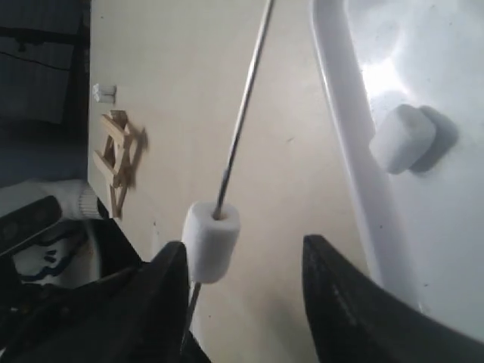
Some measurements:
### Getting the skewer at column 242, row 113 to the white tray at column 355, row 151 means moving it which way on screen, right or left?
right

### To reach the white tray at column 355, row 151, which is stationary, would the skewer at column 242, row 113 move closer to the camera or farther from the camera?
closer

